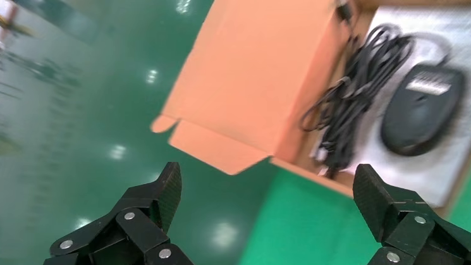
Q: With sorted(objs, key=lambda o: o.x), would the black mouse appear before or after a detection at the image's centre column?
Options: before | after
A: after
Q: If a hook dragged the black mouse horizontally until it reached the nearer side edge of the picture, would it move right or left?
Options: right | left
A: right
